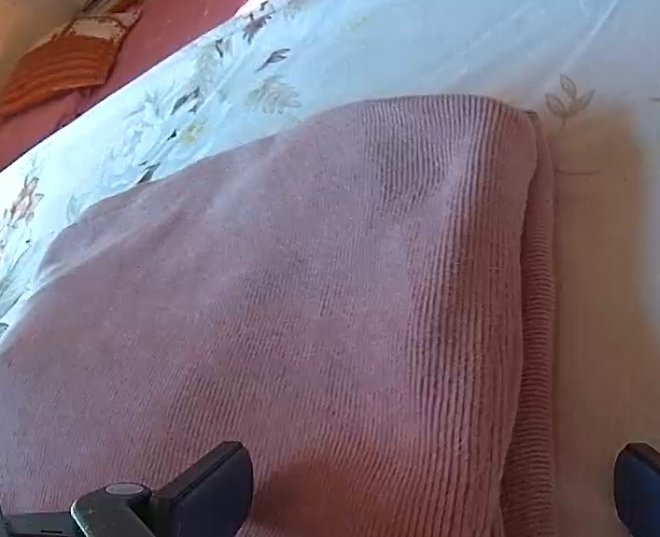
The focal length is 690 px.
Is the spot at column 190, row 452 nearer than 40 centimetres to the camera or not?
Yes.

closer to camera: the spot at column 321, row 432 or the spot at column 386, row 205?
The spot at column 321, row 432.

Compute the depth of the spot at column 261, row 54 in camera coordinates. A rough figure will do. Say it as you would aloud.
Forty centimetres.

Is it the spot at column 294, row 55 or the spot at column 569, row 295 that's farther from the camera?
The spot at column 294, row 55.

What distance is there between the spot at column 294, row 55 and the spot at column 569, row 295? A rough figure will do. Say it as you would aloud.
Twenty-four centimetres.

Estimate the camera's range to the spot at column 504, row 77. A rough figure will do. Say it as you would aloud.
Twenty-five centimetres.

